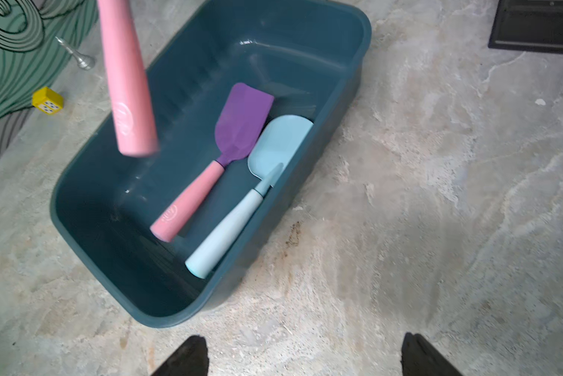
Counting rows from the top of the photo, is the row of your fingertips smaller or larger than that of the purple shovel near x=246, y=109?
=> larger
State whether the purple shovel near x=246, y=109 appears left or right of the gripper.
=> left
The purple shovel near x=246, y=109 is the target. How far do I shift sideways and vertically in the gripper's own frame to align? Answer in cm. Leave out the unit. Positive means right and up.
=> -6.4, 4.9
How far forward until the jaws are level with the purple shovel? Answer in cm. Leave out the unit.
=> 25.9
